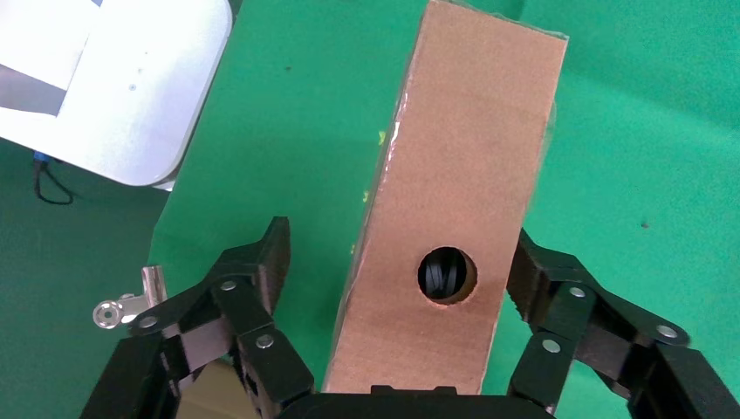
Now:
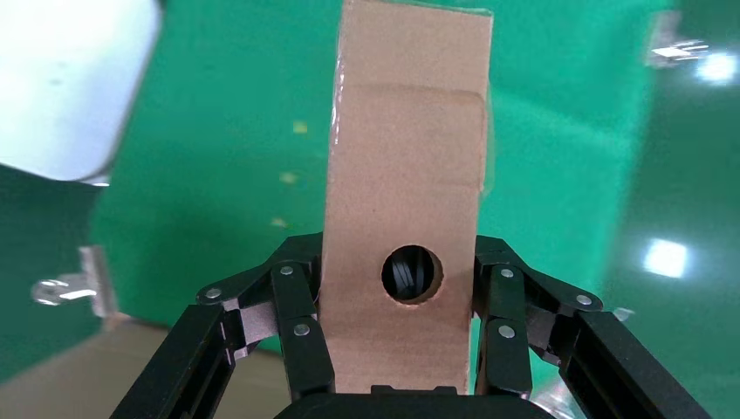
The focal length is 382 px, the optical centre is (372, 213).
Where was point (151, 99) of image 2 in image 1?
[222, 104]
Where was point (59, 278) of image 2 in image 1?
[119, 300]
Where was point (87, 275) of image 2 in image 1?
[146, 295]
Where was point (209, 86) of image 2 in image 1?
[284, 91]
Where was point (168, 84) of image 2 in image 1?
[241, 88]
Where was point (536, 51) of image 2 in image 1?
[680, 49]
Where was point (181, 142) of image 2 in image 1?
[251, 153]
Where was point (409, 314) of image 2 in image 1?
moved
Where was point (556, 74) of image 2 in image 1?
[708, 78]
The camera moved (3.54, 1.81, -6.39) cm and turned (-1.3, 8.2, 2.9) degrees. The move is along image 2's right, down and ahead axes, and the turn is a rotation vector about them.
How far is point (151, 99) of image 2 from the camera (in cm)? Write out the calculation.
Match in image 1: (222, 104)
Lens distortion: small
Without the rotation = (222, 104) rotated by (1.3, -8.2, -2.9) degrees = (147, 96)
Disparity in x = 147 - 151 = -4 px, too small to triangulate
Depth: about 42.5 cm
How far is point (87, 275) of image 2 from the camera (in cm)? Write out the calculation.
Match in image 1: (146, 295)
Lens distortion: small
Without the rotation = (146, 295) rotated by (1.3, -8.2, -2.9) degrees = (71, 308)
Disparity in y = 308 - 275 = 33 px
Pixels from centre = 308 - 213 = 95 px
Depth = (focal length * move down - pixels from centre * move ahead) / disparity = (382 * 1.81 - 95 * (-6.39)) / 33 = (691.42 - (-607.05)) / 33 = 1298.47 / 33 = 39.3 cm
